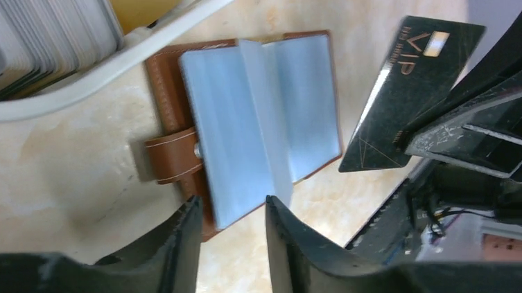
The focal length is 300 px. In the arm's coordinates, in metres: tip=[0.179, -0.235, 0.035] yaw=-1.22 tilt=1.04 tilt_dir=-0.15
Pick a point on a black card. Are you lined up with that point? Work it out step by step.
Black card: pixel (409, 89)
Spot straight below the gripper: (217, 200)
Error right in the picture ≈ 0.078 m
Error up in the picture ≈ 0.059 m
Picture right, in the arm's axes = (cos(yaw), sin(yaw)) = (cos(-1.22), sin(-1.22)) = (0.344, -0.939)
Picture up, in the arm's axes = (-sin(yaw), cos(yaw)) = (0.939, 0.344)
Move = error right × picture right + error up × picture up = 0.078 × (0.344, -0.939) + 0.059 × (0.939, 0.344) = (0.082, -0.053) m
Goal = tip + move = (0.179, -0.235) + (0.082, -0.053) = (0.261, -0.288) m
Length of the move = √(0.082² + (-0.053)²) = 0.098 m
Lined up (within 0.02 m)? 0.098 ≥ 0.02, so no
